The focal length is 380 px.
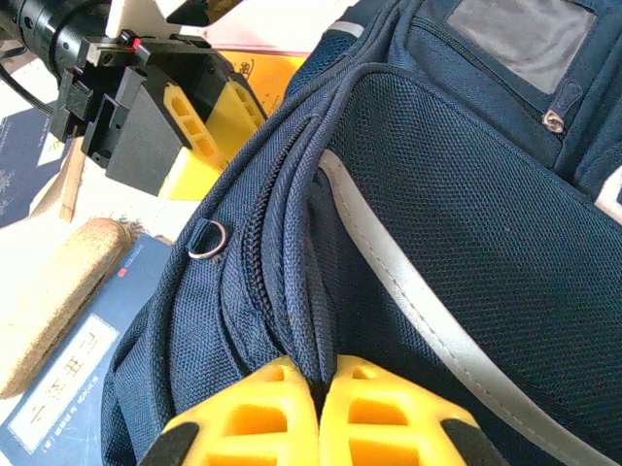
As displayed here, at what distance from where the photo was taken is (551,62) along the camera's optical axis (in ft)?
0.744

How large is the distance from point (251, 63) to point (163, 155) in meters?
0.236

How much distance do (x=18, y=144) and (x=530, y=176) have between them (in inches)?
20.57

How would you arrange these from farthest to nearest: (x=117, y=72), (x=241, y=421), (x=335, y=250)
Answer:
(x=117, y=72), (x=335, y=250), (x=241, y=421)

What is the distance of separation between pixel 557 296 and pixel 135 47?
23.6 cm

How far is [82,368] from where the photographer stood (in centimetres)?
28.5

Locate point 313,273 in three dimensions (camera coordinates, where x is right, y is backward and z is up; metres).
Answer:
(0.000, -0.091, -0.010)

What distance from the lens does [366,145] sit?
13.6 centimetres

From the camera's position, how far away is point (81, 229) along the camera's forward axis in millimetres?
329

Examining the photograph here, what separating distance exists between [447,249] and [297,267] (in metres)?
0.074

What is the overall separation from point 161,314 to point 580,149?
9.32 inches

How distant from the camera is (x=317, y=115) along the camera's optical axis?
0.124m

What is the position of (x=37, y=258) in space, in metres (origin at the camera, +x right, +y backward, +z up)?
(-0.268, -0.364, -0.025)

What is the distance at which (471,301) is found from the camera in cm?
13.7

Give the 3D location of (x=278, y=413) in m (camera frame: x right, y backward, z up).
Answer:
(-0.007, -0.070, -0.033)

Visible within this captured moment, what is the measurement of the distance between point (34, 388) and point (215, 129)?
241 millimetres

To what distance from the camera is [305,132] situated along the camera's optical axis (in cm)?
11.7

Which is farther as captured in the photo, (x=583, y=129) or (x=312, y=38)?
(x=312, y=38)

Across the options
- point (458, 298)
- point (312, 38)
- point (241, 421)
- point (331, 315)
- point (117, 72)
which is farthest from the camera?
point (312, 38)

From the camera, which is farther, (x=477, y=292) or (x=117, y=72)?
(x=117, y=72)

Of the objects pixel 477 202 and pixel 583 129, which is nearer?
pixel 477 202

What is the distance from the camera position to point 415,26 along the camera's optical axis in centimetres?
21.7

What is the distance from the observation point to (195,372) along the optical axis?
101mm
